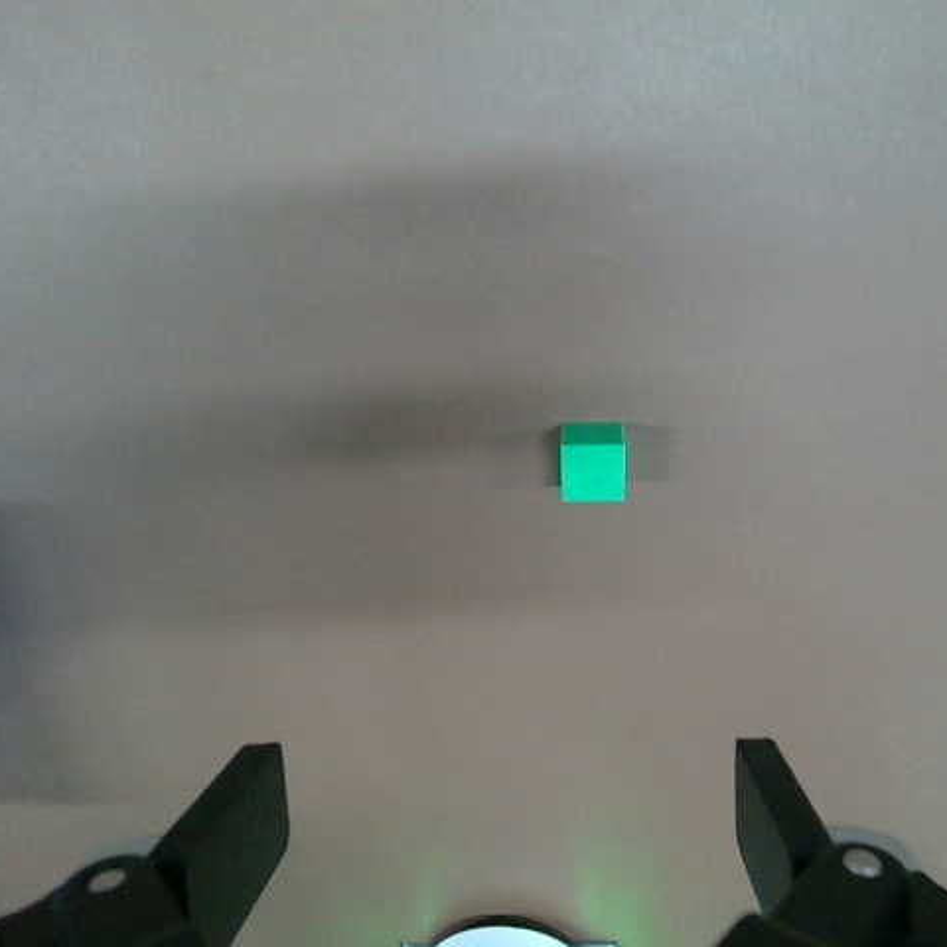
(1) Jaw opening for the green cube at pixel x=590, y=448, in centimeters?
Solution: My estimate is 3.6 cm.
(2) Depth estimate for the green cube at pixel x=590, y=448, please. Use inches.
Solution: Close to 16.6 in.
